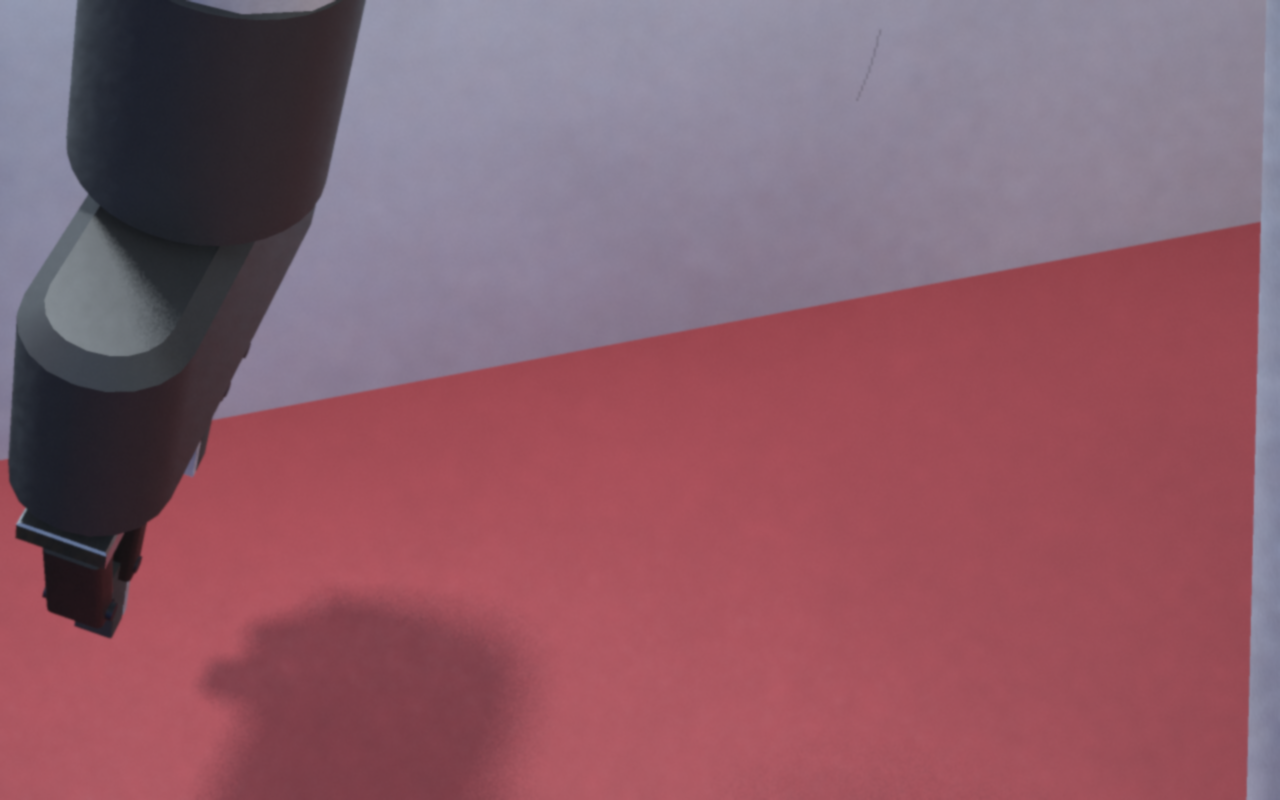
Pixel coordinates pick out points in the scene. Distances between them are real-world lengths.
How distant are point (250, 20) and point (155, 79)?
2.5 centimetres

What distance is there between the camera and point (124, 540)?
0.470 m

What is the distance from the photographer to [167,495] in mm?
427

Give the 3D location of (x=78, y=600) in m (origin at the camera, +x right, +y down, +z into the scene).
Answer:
(-0.131, 0.047, 0.458)

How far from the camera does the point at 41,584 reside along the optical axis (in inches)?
24.74

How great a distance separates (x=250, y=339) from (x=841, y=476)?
250 mm

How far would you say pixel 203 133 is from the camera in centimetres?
38.0

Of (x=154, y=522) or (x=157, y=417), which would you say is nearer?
(x=157, y=417)

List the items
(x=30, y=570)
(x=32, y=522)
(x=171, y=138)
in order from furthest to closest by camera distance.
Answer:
(x=30, y=570), (x=32, y=522), (x=171, y=138)

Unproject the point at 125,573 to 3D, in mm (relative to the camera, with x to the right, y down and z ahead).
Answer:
(-125, 42, 478)

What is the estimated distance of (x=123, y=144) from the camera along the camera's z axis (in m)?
0.387

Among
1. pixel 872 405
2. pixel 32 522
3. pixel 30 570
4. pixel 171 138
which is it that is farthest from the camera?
pixel 872 405

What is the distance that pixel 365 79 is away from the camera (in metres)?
0.605

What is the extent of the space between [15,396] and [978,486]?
0.344m

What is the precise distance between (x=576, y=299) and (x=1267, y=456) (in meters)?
0.468

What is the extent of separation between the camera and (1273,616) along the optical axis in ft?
0.789

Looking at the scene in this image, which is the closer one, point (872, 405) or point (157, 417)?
point (157, 417)

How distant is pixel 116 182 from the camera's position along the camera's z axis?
39.5 cm

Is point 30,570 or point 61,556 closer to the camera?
point 61,556

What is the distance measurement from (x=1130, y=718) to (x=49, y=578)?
0.311 meters

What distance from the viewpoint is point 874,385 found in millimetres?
684

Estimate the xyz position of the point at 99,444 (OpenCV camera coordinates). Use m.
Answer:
(-0.109, 0.009, 0.396)

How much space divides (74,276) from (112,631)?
0.137 metres
